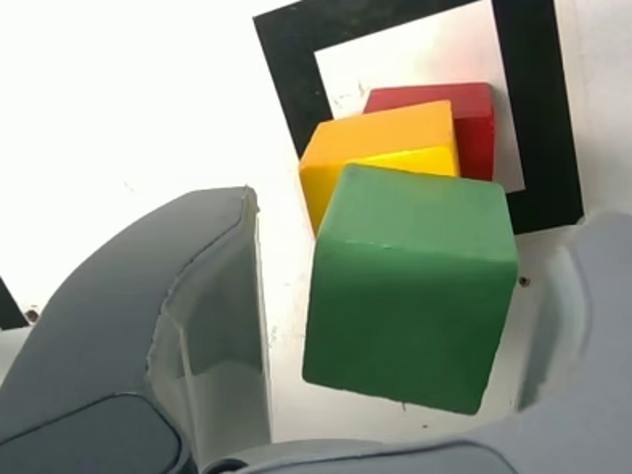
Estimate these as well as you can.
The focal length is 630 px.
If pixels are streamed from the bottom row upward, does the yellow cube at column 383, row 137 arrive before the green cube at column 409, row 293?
no

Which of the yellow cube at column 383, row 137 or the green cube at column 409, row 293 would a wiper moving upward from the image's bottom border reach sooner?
the green cube

